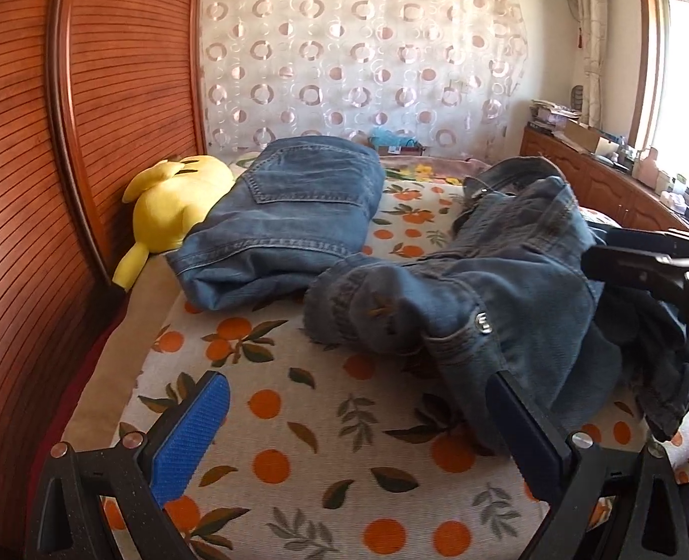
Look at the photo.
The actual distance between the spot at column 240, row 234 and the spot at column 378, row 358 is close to 12 centimeters.
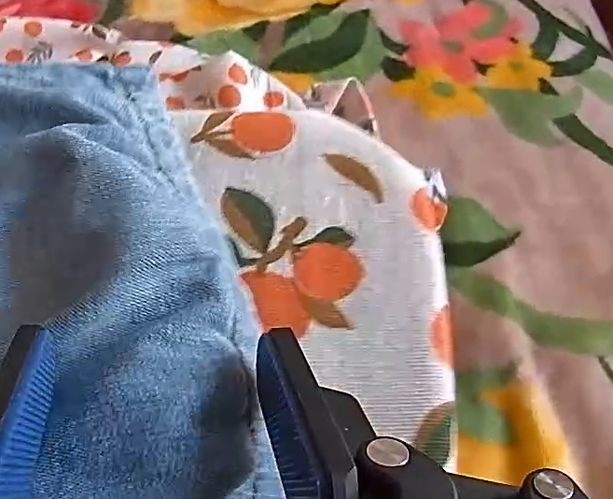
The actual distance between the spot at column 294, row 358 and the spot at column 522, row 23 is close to 67 centimeters.
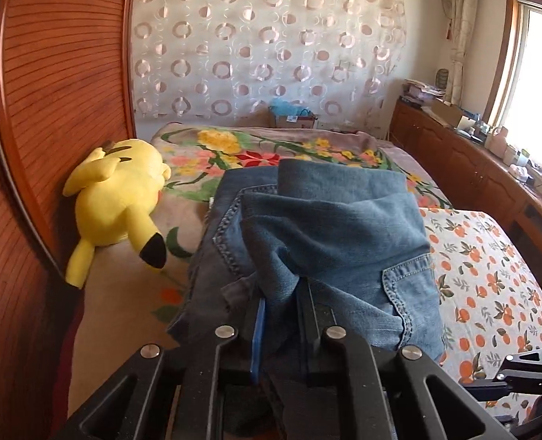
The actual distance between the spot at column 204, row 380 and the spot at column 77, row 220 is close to 57 centimeters.
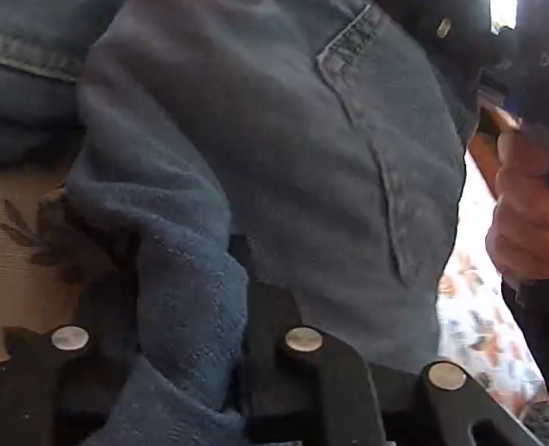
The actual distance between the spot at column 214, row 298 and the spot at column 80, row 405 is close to 3 centimeters.
